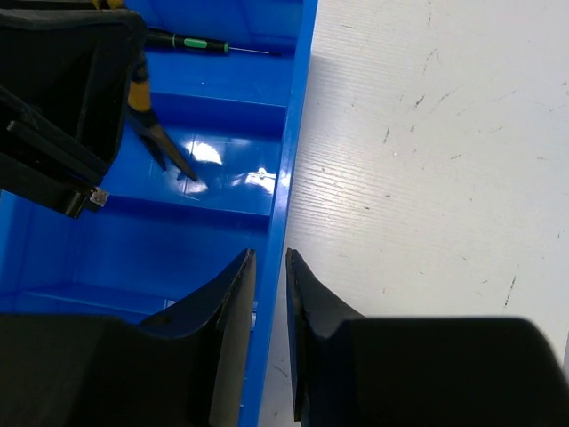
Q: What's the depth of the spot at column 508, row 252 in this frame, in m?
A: 0.304 metres.
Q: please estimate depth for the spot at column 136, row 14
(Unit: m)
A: 0.167 metres.
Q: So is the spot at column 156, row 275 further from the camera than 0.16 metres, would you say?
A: Yes.
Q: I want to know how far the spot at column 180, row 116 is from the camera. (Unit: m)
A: 0.308 metres.
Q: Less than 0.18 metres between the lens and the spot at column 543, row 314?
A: No.
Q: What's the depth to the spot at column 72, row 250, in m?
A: 0.309 metres.
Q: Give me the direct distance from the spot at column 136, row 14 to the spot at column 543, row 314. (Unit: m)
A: 0.371 metres.
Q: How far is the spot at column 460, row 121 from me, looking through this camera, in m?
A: 0.316 metres.
